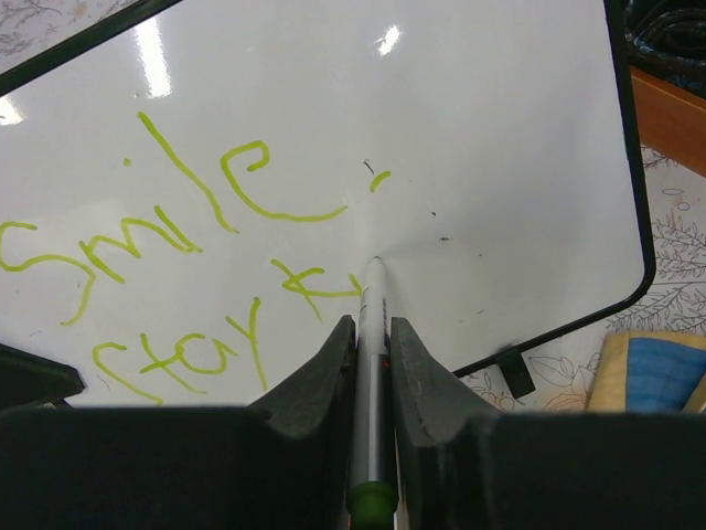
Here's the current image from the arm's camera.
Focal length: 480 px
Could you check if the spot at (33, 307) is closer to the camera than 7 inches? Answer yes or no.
no
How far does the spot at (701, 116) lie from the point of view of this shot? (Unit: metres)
The depth of the spot at (701, 116) is 0.248 metres.
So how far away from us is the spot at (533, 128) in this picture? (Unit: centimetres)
From the viewpoint of this photo, the spot at (533, 128) is 20.2 centimetres away.
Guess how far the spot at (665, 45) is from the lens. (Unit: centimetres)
In this image, the depth of the spot at (665, 45) is roughly 27.9 centimetres.
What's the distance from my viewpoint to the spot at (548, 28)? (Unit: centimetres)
The depth of the spot at (548, 28) is 18.1 centimetres.
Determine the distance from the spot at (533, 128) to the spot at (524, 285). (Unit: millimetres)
The real-world distance between the spot at (533, 128) and the spot at (524, 285) is approximately 79 millimetres.
